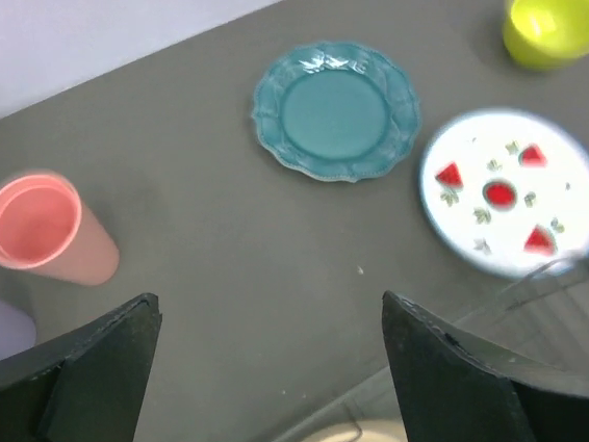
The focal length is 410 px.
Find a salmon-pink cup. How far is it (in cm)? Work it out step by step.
Location: (37, 228)
Opposite edges: (41, 275), (63, 177)
Apparent size = √((63 - 41)² + (275 - 177)²) = 100 px
Actual size ≈ 8.9 cm
Depth = focal length × actual size / apparent size = 410 × 8.9 / 100 = 36.5 cm
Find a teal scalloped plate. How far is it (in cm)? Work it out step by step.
Location: (336, 113)
Opposite edges: (253, 108), (419, 115)
Apparent size = √((419 - 253)² + (115 - 108)²) = 166 px
Actual size ≈ 20.4 cm
Depth = focal length × actual size / apparent size = 410 × 20.4 / 166 = 50.4 cm
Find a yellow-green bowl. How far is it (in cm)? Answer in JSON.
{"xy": [548, 33], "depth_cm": 52.4}
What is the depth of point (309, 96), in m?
0.52
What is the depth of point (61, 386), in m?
0.08
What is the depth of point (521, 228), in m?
0.46
